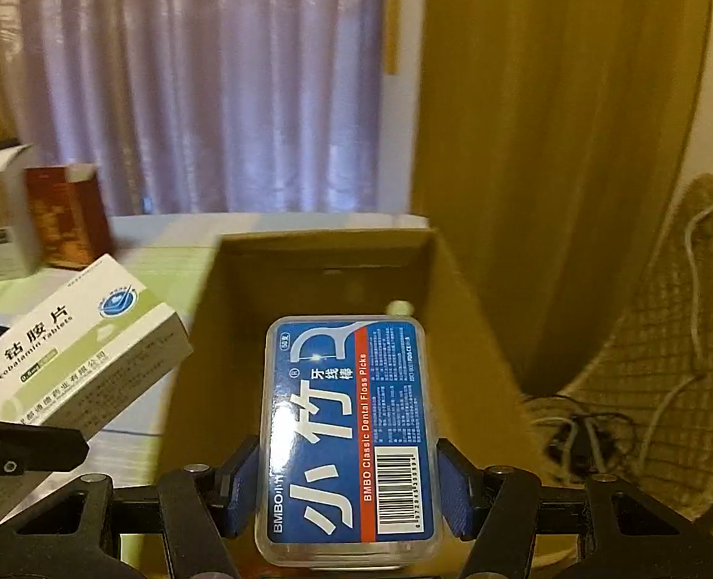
camera-to-pixel (82, 100) distance - 134 cm.
pixel (156, 473) or pixel (655, 192) in front - Pixel (156, 473).
camera range to pixel (455, 312) - 40 cm.
range to pixel (649, 515) - 7 cm.
lens-to-pixel (658, 361) distance - 66 cm.
pixel (509, 405) distance from lens - 28 cm.
pixel (658, 361) / pixel (82, 100) distance - 177 cm.
